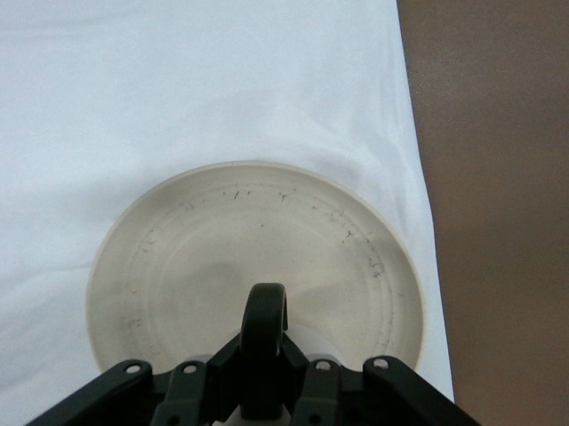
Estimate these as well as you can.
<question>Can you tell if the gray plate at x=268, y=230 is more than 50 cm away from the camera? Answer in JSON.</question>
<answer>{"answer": false}</answer>
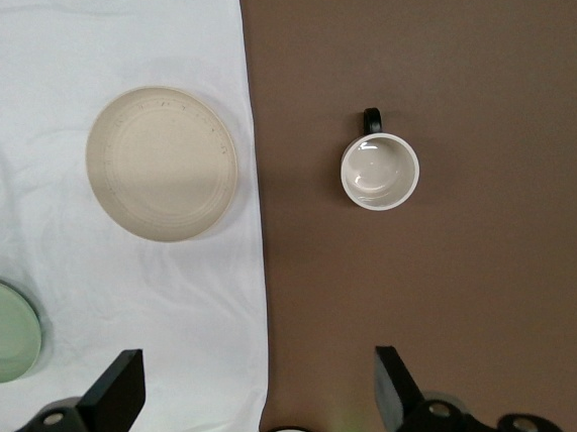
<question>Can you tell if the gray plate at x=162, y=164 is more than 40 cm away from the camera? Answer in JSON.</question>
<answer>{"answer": true}</answer>
